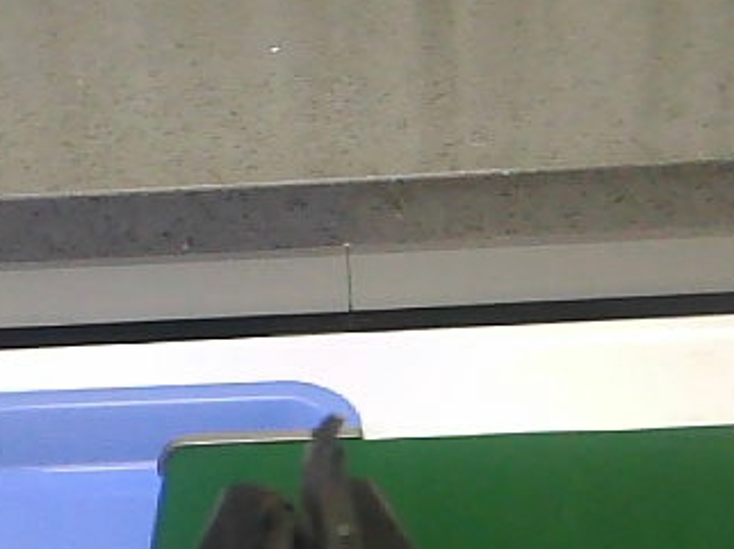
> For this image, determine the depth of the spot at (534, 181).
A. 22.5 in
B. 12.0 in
A.
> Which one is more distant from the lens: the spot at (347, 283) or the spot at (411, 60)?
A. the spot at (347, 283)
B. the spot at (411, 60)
B.
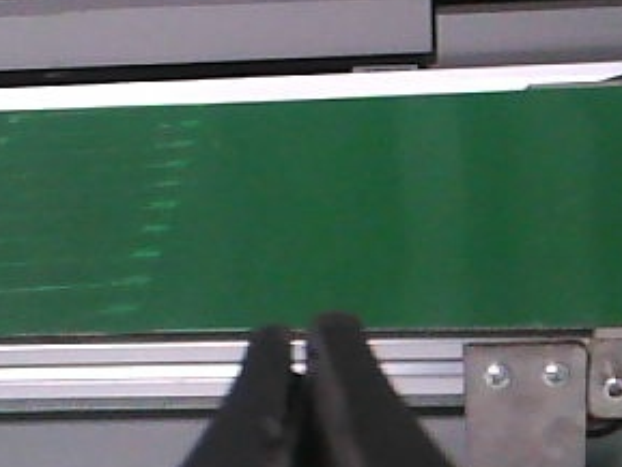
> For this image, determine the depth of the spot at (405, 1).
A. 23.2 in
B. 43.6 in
A.
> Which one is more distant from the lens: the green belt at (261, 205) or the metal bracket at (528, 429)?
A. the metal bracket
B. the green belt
B.
